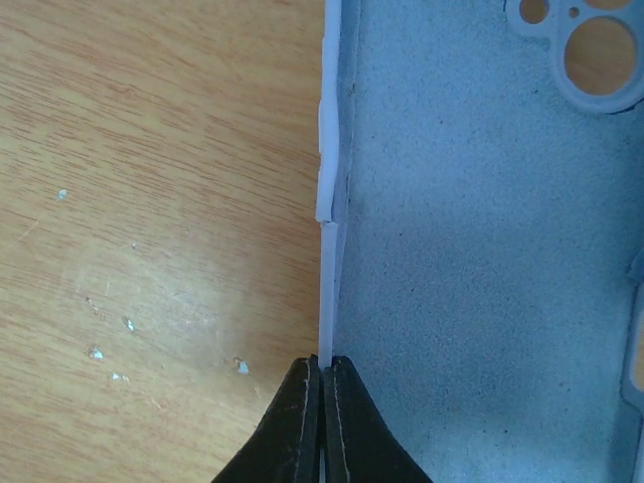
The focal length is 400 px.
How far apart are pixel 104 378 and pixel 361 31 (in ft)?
0.39

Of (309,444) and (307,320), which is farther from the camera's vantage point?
(307,320)

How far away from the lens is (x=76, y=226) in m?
0.11

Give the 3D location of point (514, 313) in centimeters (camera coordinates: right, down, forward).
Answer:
(5.3, 2.0, 10.7)

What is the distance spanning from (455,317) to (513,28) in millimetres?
75

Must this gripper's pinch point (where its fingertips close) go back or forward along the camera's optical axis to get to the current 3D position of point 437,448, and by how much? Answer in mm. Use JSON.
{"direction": "forward", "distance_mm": 18}

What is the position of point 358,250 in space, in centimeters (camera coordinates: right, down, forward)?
(1.0, 0.3, 10.4)

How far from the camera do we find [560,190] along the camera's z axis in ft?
0.34

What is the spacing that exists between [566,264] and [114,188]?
0.405ft

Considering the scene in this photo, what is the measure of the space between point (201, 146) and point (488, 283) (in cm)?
8.5

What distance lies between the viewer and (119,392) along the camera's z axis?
11.6cm

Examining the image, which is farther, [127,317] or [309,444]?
[127,317]

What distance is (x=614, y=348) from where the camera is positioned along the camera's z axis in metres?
0.11

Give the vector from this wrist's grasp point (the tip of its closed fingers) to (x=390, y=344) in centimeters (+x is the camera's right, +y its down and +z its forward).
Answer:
(1.9, -0.5, 1.3)

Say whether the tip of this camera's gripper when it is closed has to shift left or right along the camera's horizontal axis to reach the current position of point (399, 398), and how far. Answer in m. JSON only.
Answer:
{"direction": "right", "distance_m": 0.022}

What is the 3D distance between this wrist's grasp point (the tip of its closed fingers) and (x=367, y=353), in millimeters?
18

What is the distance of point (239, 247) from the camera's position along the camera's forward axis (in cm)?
10.9

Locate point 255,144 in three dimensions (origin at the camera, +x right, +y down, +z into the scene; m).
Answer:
(-0.017, -0.025, 0.104)

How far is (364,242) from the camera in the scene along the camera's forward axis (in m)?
0.10

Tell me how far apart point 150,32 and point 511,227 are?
0.349 ft

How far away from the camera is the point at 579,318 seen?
0.353 ft

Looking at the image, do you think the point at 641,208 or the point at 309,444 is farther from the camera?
the point at 641,208

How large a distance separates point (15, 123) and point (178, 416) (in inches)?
3.66

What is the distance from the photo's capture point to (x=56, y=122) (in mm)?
104

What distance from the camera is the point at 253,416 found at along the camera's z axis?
117mm
